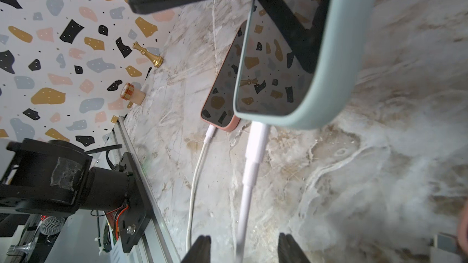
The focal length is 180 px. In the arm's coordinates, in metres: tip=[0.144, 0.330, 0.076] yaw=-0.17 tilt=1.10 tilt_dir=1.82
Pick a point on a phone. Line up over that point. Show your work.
Phone: at (217, 114)
Spot straight below the gripper: (298, 244)
Error right in the image ≈ -0.083 m
Error up in the image ≈ 0.135 m
Image right, in the arm's axes = (cos(yaw), sin(yaw)) = (cos(-0.17), sin(-0.17)) = (0.986, -0.169)
Image up, in the arm's axes = (-sin(yaw), cos(yaw)) = (0.169, 0.986)
Move = error right × image right + error up × image up = -0.083 × (0.986, -0.169) + 0.135 × (0.169, 0.986) = (-0.059, 0.147) m
Goal = tip + move = (0.144, 0.330) + (-0.059, 0.147) = (0.085, 0.477) m
Length of the move = √((-0.059)² + 0.147²) = 0.158 m
Lined up before the move (within 0.02 m)? 0.158 ≥ 0.02, so no
